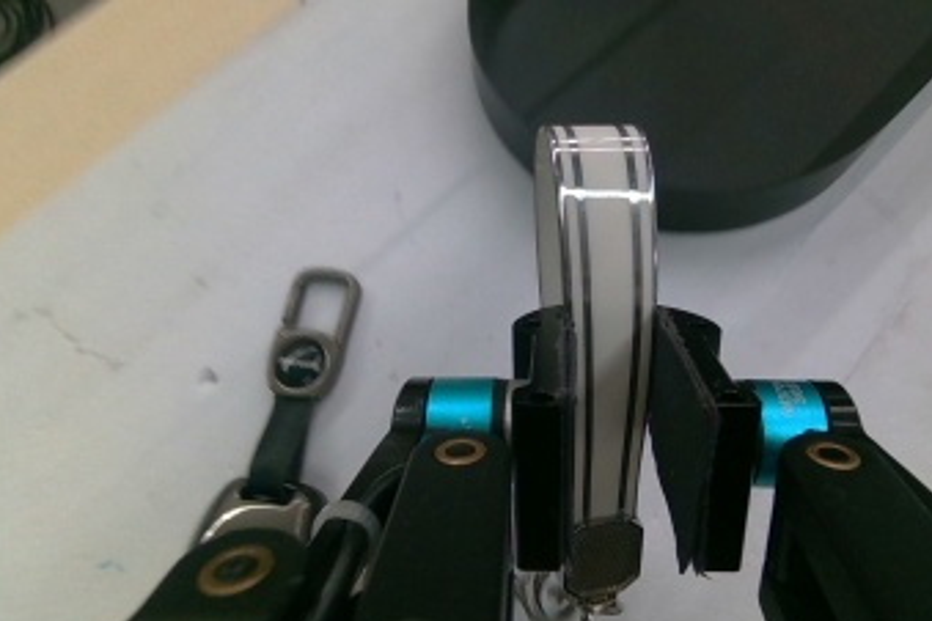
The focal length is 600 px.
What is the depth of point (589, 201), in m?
0.098
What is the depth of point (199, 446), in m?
0.181
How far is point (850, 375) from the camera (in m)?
0.186
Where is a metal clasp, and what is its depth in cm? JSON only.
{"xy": [306, 350], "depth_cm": 18.2}
